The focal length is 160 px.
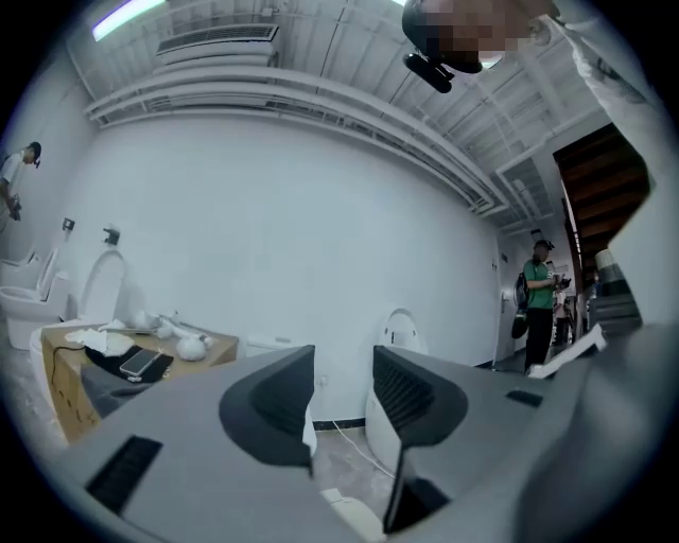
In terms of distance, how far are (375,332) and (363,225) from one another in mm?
834

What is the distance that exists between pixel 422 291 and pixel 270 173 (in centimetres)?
161.0

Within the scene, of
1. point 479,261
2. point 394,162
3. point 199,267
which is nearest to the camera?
point 199,267

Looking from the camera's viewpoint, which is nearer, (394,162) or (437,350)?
(437,350)

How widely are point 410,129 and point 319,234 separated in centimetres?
149.3

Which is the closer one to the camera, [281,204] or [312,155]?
[281,204]

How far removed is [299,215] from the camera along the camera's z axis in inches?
43.36

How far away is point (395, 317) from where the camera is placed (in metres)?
1.14

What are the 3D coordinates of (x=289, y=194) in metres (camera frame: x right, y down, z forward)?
(-0.389, -0.566, 1.103)

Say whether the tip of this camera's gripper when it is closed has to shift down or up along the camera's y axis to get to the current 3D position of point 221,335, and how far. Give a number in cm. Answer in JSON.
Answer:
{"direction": "down", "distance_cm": 33.6}

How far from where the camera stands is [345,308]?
3.582ft

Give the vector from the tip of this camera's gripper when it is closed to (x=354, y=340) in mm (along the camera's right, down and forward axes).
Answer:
(88, 447, 962)

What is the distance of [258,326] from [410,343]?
1073 millimetres

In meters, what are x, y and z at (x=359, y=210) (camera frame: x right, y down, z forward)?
(0.147, -0.489, 1.263)

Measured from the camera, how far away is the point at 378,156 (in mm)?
1468

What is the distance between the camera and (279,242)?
1.03 meters

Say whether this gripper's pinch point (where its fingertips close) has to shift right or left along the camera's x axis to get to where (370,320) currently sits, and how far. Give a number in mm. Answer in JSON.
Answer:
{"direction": "right", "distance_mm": 208}

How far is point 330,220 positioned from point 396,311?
844 millimetres

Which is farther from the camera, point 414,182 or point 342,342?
point 414,182

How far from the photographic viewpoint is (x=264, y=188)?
3.454ft

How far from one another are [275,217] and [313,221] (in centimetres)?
27.2

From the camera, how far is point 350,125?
127.3cm

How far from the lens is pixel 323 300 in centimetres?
105.4

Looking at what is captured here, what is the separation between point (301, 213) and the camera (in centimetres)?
110.8

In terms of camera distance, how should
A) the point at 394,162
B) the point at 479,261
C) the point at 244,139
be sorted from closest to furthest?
the point at 244,139
the point at 394,162
the point at 479,261

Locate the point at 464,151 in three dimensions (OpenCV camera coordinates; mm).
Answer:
(1475, -1432, 1373)

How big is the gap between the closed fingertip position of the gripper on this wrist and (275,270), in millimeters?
982
